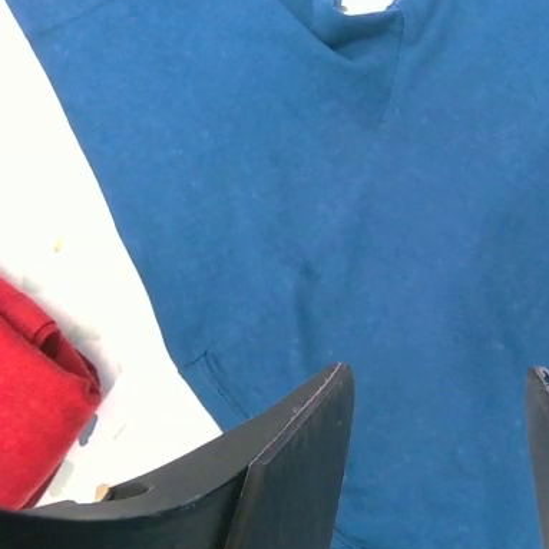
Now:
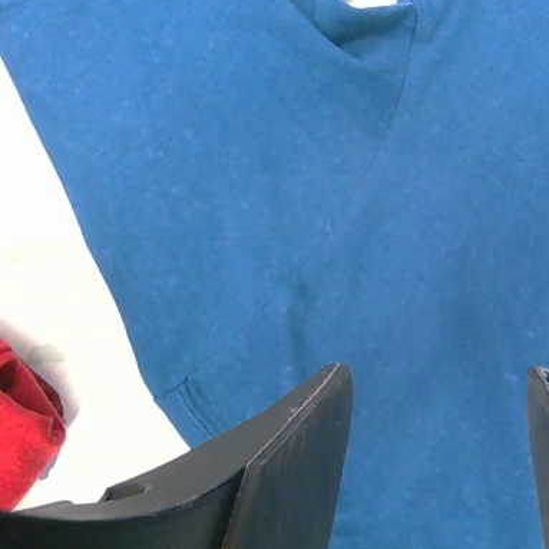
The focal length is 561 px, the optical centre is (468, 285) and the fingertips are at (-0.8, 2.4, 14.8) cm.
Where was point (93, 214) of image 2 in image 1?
[124, 206]
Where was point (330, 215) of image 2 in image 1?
[331, 202]
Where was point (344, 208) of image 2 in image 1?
[343, 195]
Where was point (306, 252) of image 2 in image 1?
[309, 236]
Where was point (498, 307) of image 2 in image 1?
[484, 281]
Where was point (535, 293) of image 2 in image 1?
[519, 267]
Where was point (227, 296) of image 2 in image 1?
[240, 276]
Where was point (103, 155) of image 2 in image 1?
[132, 155]
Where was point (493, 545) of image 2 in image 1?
[486, 503]
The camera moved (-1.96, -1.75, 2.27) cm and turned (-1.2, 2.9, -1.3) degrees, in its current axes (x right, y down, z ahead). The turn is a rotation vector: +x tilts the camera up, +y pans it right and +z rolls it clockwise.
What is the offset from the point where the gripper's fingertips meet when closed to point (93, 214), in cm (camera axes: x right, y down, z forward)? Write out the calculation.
Match in image 1: (124, 206)
Lens distortion: small
Without the rotation = (124, 206) rotated by (1.2, -2.9, 1.3) degrees = (84, 183)
Disparity in y = 183 - 214 = -31 px
Pixels from centre = 183 - 285 = -102 px
Depth = (focal length * move down - pixels from centre * move ahead) / disparity = (561 * (-1.75) - (-102) * 2.27) / (-31) = (-981.75 - (-231.54)) / (-31) = -750.21 / (-31) = 24.2 cm
Right of the camera ~ -16.4 cm
Down from the camera ~ -3.1 cm
Offset = (right, down, depth) - fingertips = (-16.4, -3.1, 24.2) - (-0.8, 2.4, 14.8) = (-15.6, -5.5, 9.4) cm
Is that point where the fingertips would close? no
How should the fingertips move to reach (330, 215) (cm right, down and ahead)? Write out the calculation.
Match in image 1: (331, 202)
Lens distortion: small
Without the rotation = (331, 202) rotated by (1.2, -2.9, 1.3) degrees = (302, 185)
Disparity in y = 185 - 215 = -30 px
Pixels from centre = 185 - 285 = -100 px
Depth = (focal length * move down - pixels from centre * move ahead) / disparity = (561 * (-1.75) - (-100) * 2.27) / (-30) = (-981.75 - (-227)) / (-30) = -754.75 / (-30) = 25.2 cm
Right of the camera = (x - centre x) * depth / focal length = (330 - 468) * 25.2 / 561 = -6.2 cm
Down from the camera = (y - centre y) * depth / focal length = (215 - 285) * 25.2 / 561 = -3.1 cm
Offset = (right, down, depth) - fingertips = (-6.2, -3.1, 25.2) - (-0.8, 2.4, 14.8) = (-5.4, -5.5, 10.4) cm
Is that point where the fingertips would close? no
